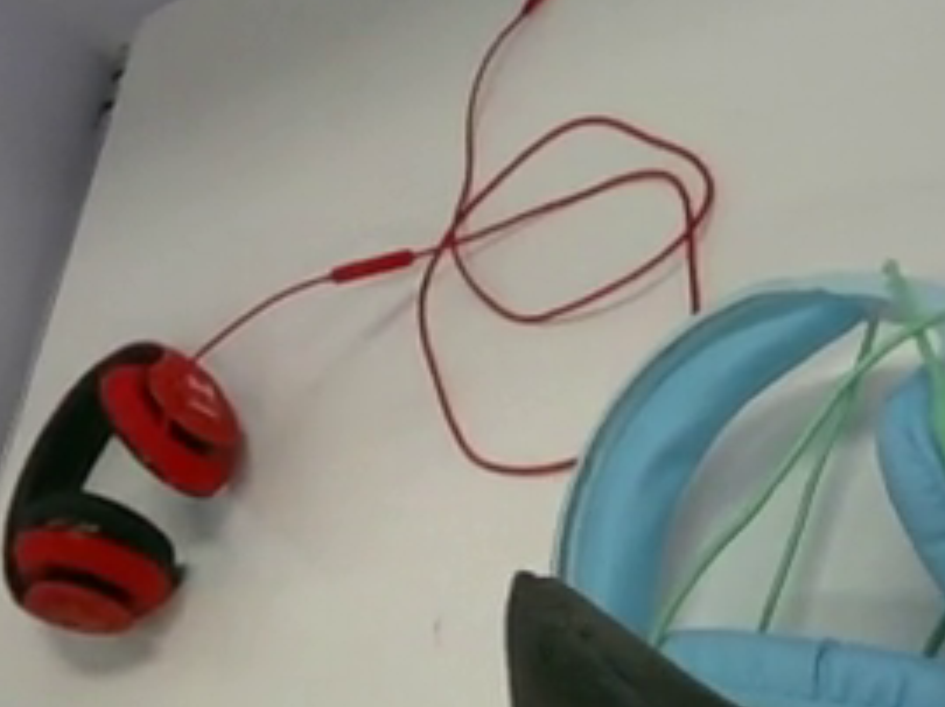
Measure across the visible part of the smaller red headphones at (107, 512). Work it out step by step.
Real size ≈ 15.9 cm
Endpoints: (53, 621), (186, 355)
Size in the image = √((186 - 53)² + (621 - 355)²) = 297 px
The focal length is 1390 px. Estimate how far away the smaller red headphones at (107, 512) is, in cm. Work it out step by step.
Distance from the camera = focal length · real size / size in the image = 1390 · 15.9 / 297 = 74.4 cm
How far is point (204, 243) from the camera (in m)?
0.890
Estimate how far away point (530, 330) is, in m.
0.646
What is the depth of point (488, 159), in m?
0.717
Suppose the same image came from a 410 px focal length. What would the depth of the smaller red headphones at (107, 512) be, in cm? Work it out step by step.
Distance from the camera = focal length · real size / size in the image = 410 · 15.9 / 297 = 21.9 cm
